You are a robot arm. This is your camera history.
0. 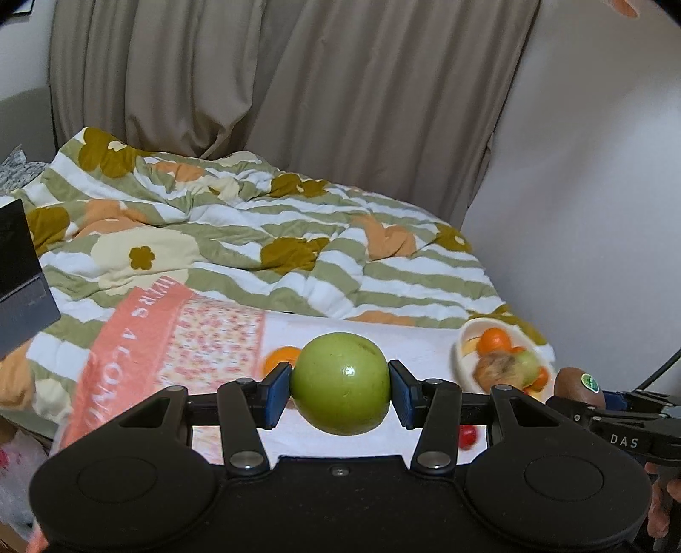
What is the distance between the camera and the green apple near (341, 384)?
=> 126 mm.
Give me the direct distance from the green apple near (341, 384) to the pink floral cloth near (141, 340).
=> 296 mm.
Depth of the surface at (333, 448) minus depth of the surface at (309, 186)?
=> -944 mm.
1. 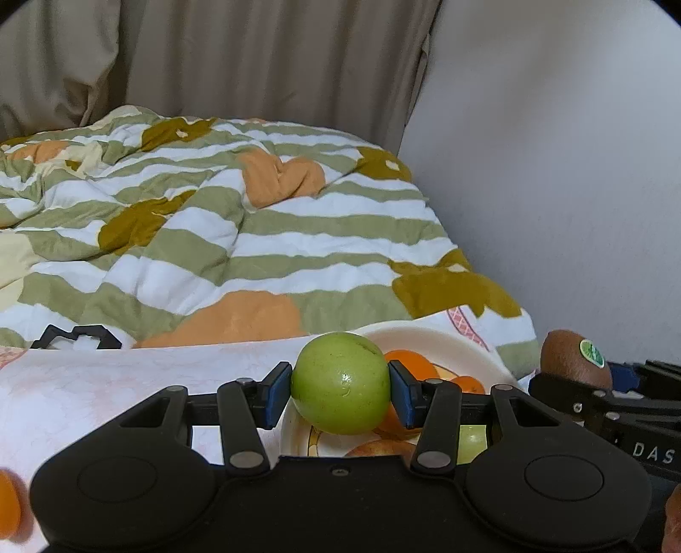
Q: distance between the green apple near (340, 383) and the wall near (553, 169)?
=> 738 mm.
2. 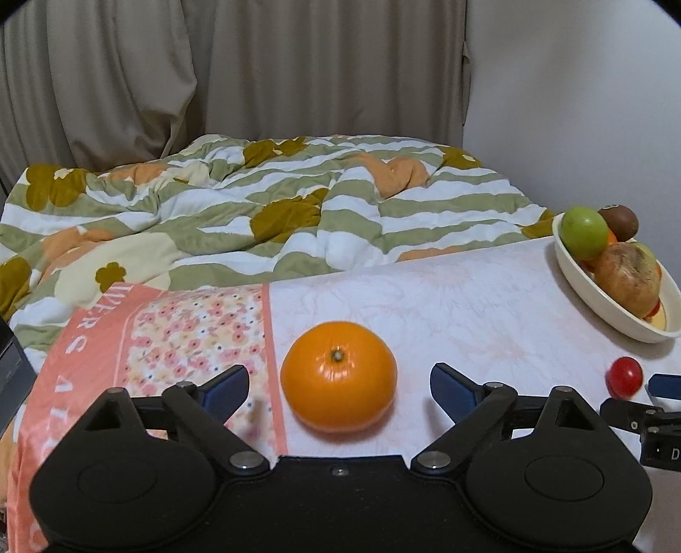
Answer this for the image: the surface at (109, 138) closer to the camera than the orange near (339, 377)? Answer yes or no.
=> No.
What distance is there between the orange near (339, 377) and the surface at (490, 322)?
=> 141 mm.
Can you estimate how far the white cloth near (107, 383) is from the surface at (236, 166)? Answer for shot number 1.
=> 581 mm.
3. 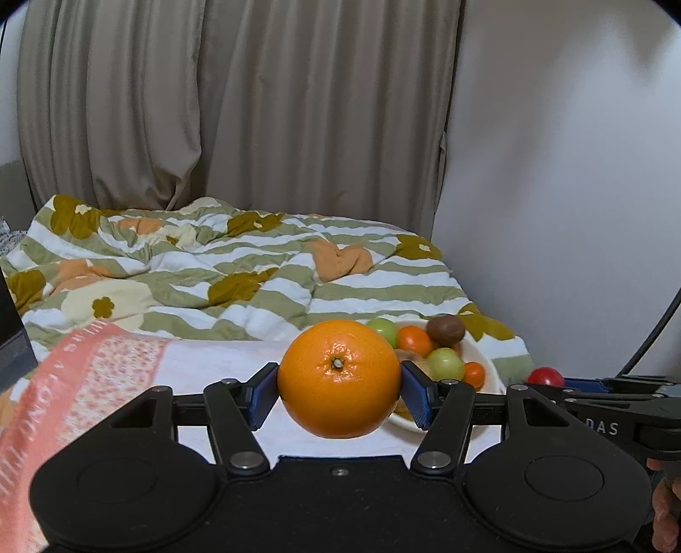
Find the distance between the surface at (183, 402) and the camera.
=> 94 mm.
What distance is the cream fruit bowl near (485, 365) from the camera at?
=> 412 mm.
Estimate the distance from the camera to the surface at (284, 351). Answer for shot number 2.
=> 200 mm.
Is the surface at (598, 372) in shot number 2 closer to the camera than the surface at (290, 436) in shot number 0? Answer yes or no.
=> Yes.
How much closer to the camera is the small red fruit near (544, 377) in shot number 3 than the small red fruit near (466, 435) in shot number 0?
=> 133 mm.
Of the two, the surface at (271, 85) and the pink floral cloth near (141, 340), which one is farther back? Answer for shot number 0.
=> The surface at (271, 85).
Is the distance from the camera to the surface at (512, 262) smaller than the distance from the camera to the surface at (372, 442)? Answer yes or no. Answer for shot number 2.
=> No.
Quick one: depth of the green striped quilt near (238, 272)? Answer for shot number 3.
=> 905 mm.
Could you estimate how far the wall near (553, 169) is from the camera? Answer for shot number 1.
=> 570 mm.
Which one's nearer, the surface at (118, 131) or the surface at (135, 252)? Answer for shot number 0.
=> The surface at (135, 252).
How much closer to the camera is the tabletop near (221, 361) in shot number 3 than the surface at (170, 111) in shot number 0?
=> 608 mm.
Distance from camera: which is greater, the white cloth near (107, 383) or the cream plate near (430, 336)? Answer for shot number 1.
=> The cream plate.
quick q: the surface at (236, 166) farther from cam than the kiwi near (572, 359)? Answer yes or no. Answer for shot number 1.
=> Yes.
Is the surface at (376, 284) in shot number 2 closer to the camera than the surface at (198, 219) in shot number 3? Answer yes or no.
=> Yes.
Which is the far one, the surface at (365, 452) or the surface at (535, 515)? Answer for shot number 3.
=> The surface at (365, 452).
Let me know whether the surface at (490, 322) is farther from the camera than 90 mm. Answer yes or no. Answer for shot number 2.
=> Yes.
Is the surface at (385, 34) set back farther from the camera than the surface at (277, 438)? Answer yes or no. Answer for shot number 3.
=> Yes.
